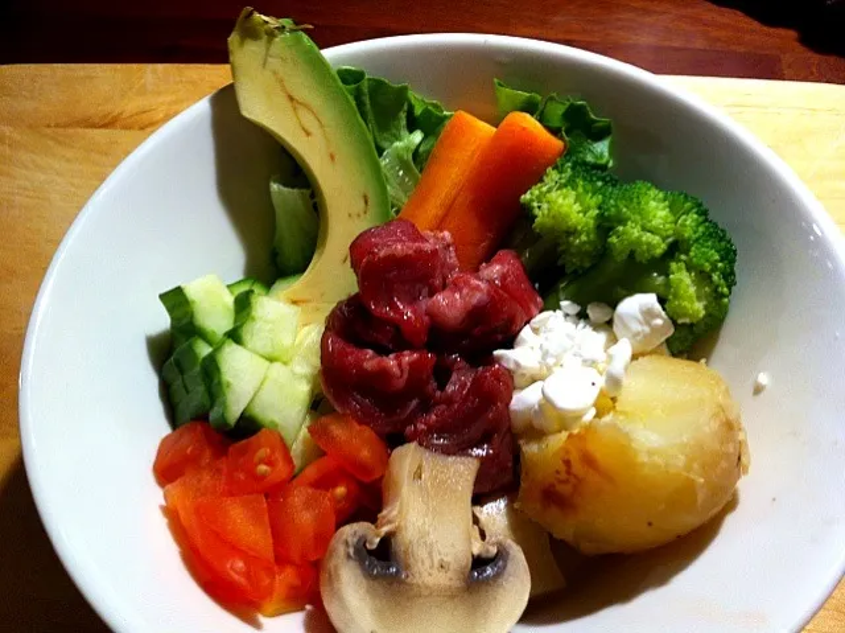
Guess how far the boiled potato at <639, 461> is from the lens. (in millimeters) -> 370 mm
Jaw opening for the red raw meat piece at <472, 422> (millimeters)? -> 30 mm
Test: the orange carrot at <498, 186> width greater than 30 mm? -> No
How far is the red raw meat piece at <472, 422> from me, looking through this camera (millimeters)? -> 393 mm
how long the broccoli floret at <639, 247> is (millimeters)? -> 68 mm
